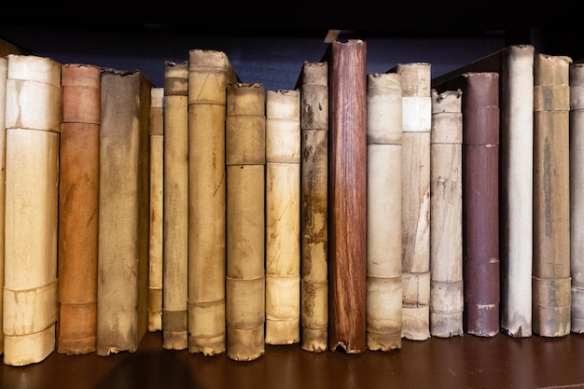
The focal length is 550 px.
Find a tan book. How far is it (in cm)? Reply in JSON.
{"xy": [208, 201], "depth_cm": 56.2}
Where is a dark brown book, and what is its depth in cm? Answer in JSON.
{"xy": [348, 196], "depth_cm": 56.6}
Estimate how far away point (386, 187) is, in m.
0.577
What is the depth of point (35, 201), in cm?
54.5
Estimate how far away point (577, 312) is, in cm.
61.1
